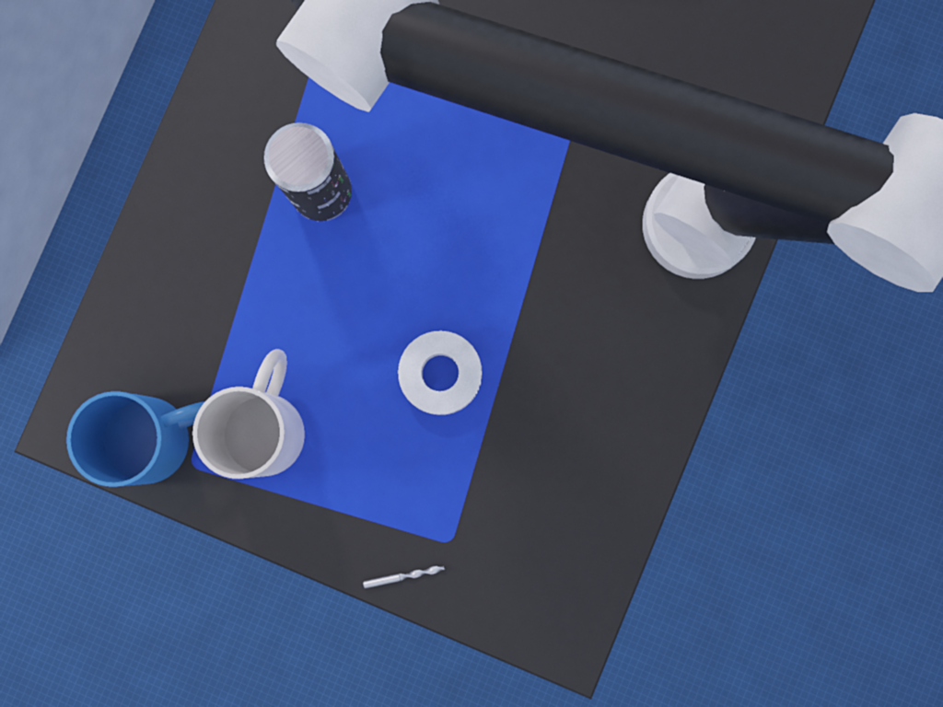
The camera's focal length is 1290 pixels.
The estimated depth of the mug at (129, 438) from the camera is 109.1 centimeters.
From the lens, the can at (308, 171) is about 97.4 centimeters away.
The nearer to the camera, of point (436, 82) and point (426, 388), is point (436, 82).
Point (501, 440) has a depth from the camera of 109.0 centimeters.
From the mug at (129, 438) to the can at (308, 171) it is 29.3 centimeters.
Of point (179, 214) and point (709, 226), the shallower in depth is point (709, 226).
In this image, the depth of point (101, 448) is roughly 108.2 centimeters.
